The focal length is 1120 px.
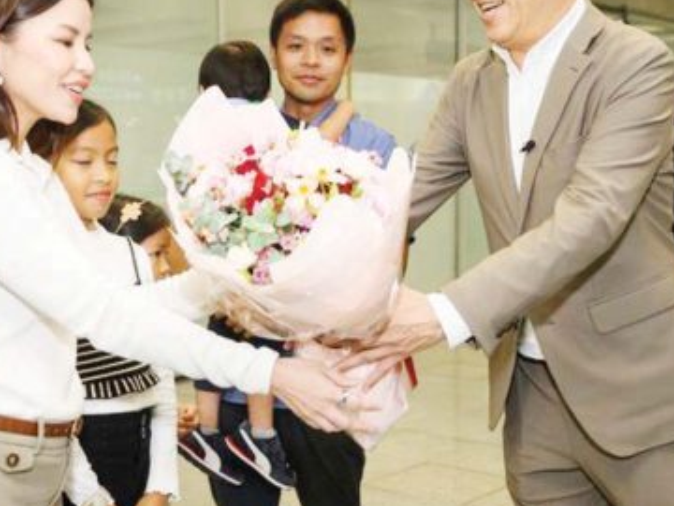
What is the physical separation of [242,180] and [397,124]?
300 inches

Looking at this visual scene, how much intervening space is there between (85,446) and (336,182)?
2.54ft

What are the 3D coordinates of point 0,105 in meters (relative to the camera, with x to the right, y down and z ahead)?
(-0.48, -0.21, 1.59)

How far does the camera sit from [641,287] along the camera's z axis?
205 cm

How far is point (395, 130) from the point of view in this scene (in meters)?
9.19

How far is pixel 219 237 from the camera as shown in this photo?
5.47 ft

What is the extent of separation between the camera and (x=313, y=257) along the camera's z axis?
159 centimetres

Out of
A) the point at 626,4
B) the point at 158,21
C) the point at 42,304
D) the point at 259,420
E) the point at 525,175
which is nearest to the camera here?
the point at 42,304

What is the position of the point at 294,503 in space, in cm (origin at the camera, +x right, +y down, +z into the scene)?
(-18, 105, 468)

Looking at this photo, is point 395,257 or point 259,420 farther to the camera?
point 259,420

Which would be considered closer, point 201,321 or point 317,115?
point 201,321

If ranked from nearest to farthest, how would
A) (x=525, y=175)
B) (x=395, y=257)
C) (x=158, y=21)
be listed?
(x=395, y=257), (x=525, y=175), (x=158, y=21)

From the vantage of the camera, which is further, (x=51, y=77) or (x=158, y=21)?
(x=158, y=21)

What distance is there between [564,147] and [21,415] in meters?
1.07

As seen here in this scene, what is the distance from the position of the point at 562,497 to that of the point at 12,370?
1.13 meters

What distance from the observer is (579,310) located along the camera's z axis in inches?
80.8

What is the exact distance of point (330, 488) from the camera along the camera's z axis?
107 inches

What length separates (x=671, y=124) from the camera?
2.03m

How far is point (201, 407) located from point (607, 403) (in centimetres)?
111

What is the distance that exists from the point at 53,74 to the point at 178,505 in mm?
3230

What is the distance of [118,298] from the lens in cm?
155

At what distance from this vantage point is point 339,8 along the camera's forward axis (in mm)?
2917

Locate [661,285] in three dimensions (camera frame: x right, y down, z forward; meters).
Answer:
(0.59, 0.06, 2.06)
